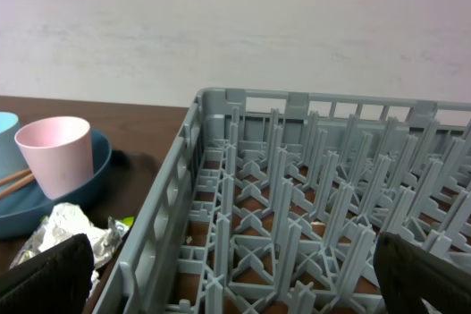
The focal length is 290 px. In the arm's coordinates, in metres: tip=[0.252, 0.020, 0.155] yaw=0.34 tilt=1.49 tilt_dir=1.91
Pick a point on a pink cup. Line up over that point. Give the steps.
Pink cup: pixel (54, 153)
Where the gripper would land: below the picture
Offset right in the picture ≈ -0.178 m
Offset up in the picture ≈ 0.190 m
Picture right, in the arm's axes = (cos(yaw), sin(yaw)) = (cos(0.34), sin(0.34)) = (0.943, 0.333)
Picture up, in the arm's axes = (-sin(yaw), cos(yaw)) = (-0.333, 0.943)
Move = offset right × picture right + offset up × picture up = -0.178 × (0.943, 0.333) + 0.190 × (-0.333, 0.943) = (-0.231, 0.120) m
Target = tip + move = (0.252, 0.020) + (-0.231, 0.120) = (0.021, 0.140) m
Distance to move = √((-0.231)² + 0.120²) = 0.260 m
Lined up already (within 0.02 m)? 0.260 ≥ 0.02, so no
